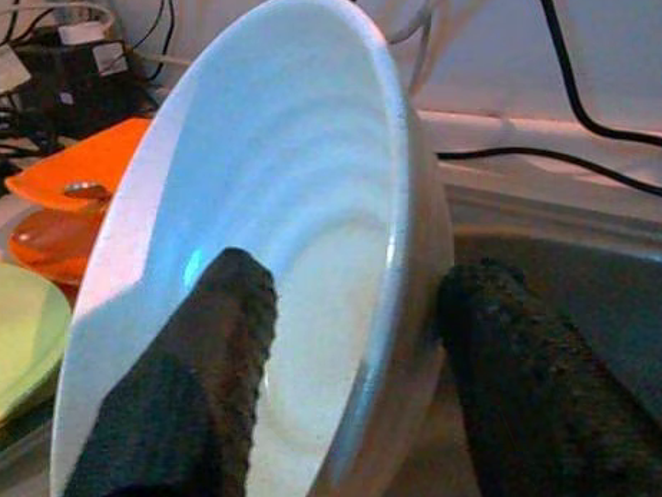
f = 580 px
I want to know how far the spot at pixel (231, 311) is from the camera. (Unit: millimetres) Just the number. -> 82
What's the spatial distance between the spot at pixel (224, 145) and the spot at pixel (58, 239), in millimetres? Just the number. -> 277
What's the distance to the spot at pixel (410, 311) from the camera position, in millimetres? Just the number. -> 89
What's the distance from my viewpoint to the spot at pixel (321, 70), in millimetres? Just the number. -> 163
Tell me how far into the scene the spot at pixel (224, 145) sits, measured from the camera. (Unit: millimetres) Just the number. -> 203
The spot at pixel (58, 239) is less than 200 millimeters from camera, true? -> No.
